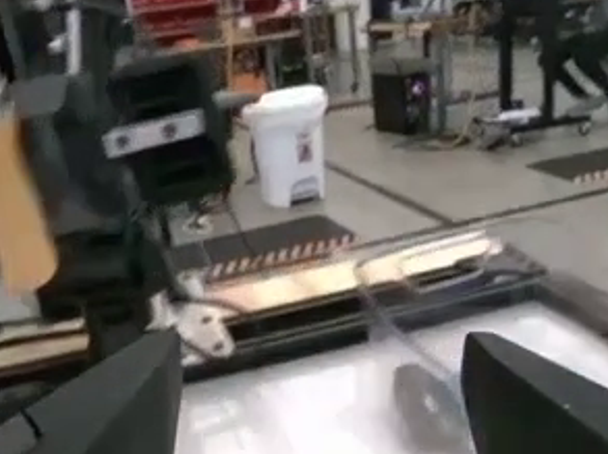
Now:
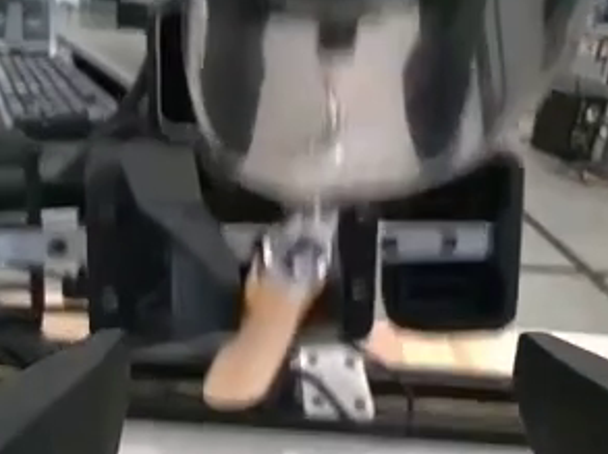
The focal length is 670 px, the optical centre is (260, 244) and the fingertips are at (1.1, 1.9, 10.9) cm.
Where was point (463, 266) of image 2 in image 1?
[187, 145]
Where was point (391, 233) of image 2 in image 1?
[121, 133]
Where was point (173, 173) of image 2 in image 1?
out of view
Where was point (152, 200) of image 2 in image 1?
out of view
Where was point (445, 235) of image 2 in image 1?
[164, 125]
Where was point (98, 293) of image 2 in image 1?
out of view
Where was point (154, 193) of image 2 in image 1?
out of view
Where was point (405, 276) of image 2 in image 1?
[148, 168]
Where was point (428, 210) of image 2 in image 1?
[155, 113]
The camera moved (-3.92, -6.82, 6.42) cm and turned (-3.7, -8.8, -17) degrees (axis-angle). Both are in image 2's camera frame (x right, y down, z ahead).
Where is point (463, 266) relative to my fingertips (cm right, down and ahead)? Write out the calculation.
Match in image 1: (187, 145)
Lens distortion: small
Without the rotation = (187, 145) rotated by (3.7, 8.8, 17) degrees = (327, 99)
Disparity in y = 99 - 266 = -167 px
Pixels from centre = 99 - 244 = -145 px
Depth = (focal length · move down - pixels from centre · move ahead) / disparity = (670 · (-6.82) - (-145) · 6.42) / (-167) = (-4569.4 - (-930.9)) / (-167) = -3638.5 / (-167) = 21.8 cm
Right of the camera = (x - centre x) · depth / focal length = (463 - 260) · 21.8 / 670 = 6.6 cm
Down from the camera = (y - centre y) · depth / focal length = (266 - 244) · 21.8 / 670 = 0.7 cm
From the fingertips = (right, down, depth) - fingertips = (6.6, 0.7, 21.8) - (1.1, 1.9, 10.9) = (5.5, -1.2, 10.9) cm
Between the fingers? no
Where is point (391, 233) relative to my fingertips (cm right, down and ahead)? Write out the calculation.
Match in image 1: (121, 133)
Lens distortion: small
Without the rotation = (121, 133) rotated by (3.7, 8.8, 17) degrees = (268, 70)
Disparity in y = 70 - 233 = -163 px
Pixels from centre = 70 - 244 = -174 px
Depth = (focal length · move down - pixels from centre · move ahead) / disparity = (670 · (-6.82) - (-174) · 6.42) / (-163) = (-4569.4 - (-1117.08)) / (-163) = -3452.32 / (-163) = 21.2 cm
Right of the camera = (x - centre x) · depth / focal length = (391 - 260) · 21.2 / 670 = 4.1 cm
Down from the camera = (y - centre y) · depth / focal length = (233 - 244) · 21.2 / 670 = -0.3 cm
From the fingertips = (right, down, depth) - fingertips = (4.1, -0.3, 21.2) - (1.1, 1.9, 10.9) = (3.0, -2.2, 10.3) cm
Between the fingers? no
